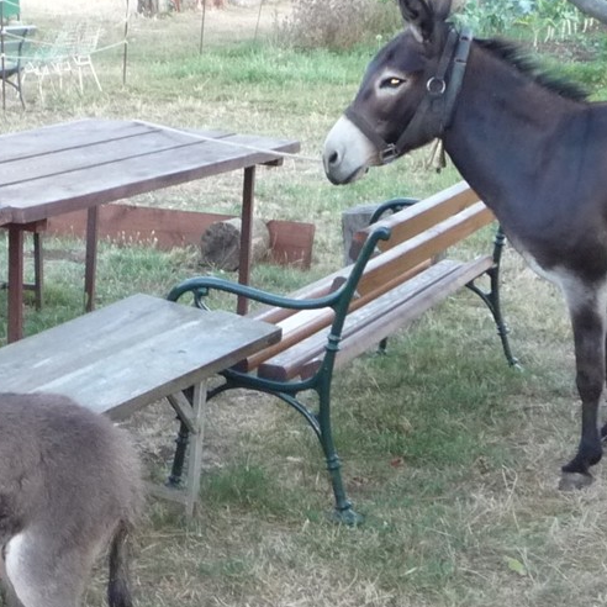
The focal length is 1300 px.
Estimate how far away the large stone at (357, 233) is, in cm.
705.5
